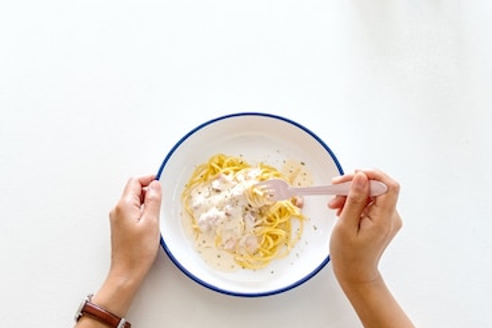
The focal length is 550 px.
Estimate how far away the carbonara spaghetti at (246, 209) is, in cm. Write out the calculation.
Edges: (182, 213), (302, 214)
Physical size ≈ 22.7 cm
Size in pixels = √((302 - 182)² + (214 - 213)²) = 120 px
Distance from the camera = focal length · physical size / size in pixels = 550 · 22.7 / 120 = 104.0 cm
